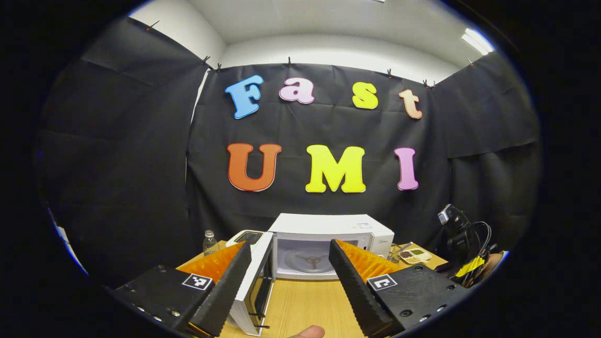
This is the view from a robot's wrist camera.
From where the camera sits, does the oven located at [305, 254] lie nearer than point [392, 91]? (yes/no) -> yes
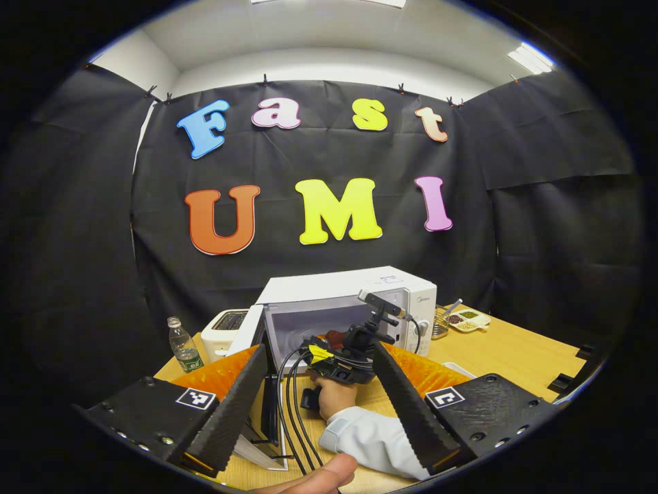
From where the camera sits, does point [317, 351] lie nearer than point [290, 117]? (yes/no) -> yes
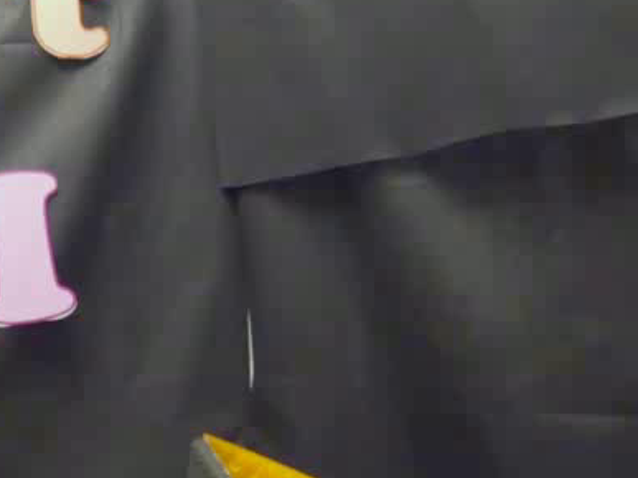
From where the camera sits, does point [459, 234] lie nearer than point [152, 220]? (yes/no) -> yes
